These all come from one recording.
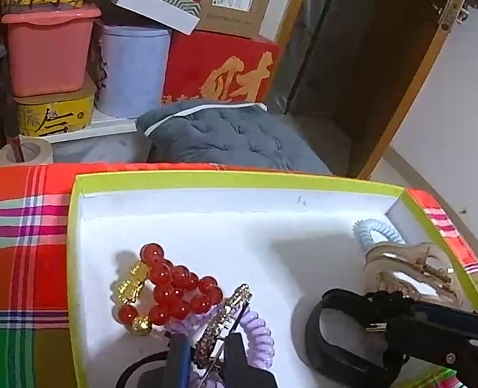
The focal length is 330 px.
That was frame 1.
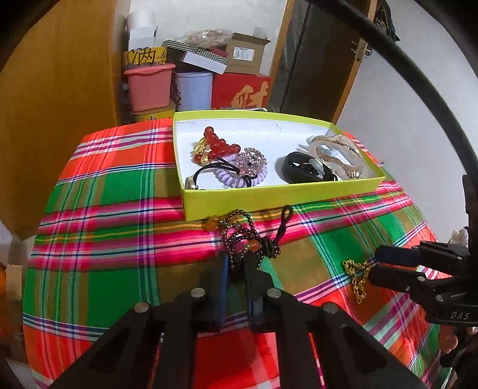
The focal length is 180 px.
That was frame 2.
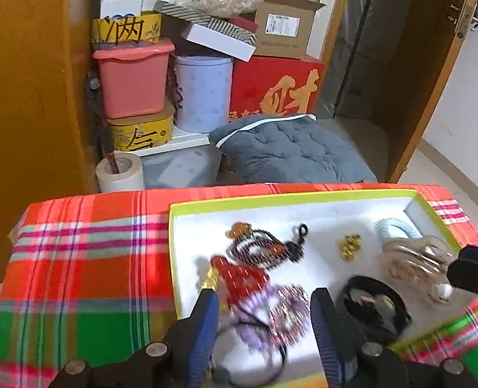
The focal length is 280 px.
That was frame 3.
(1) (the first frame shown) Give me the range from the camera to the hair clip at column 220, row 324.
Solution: Approximately 12.0 centimetres.
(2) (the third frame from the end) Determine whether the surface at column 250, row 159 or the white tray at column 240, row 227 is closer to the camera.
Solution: The white tray at column 240, row 227, by the look of it.
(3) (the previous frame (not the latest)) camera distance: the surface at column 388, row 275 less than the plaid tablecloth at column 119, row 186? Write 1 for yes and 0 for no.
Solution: 1
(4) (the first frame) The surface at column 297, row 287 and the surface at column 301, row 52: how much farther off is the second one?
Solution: 143.9 centimetres behind.
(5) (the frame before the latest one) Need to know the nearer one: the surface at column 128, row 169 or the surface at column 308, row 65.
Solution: The surface at column 128, row 169 is nearer the lens.
